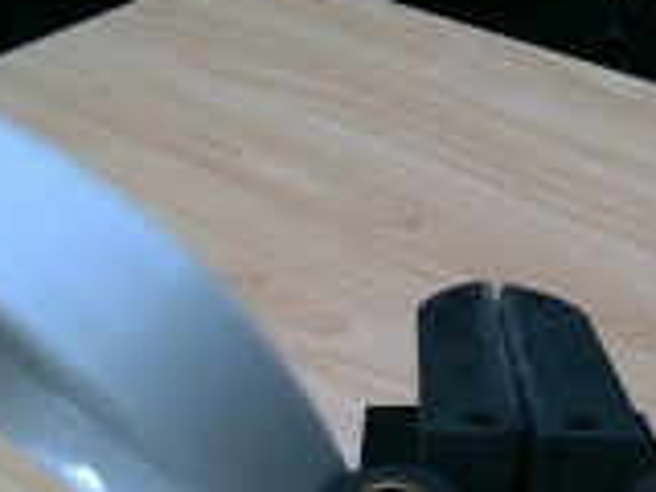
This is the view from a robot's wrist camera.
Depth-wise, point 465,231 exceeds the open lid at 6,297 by 29.0 centimetres.
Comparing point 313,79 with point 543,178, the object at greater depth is point 313,79.
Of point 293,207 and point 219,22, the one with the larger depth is point 219,22.
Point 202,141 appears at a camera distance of 42.7 centimetres.
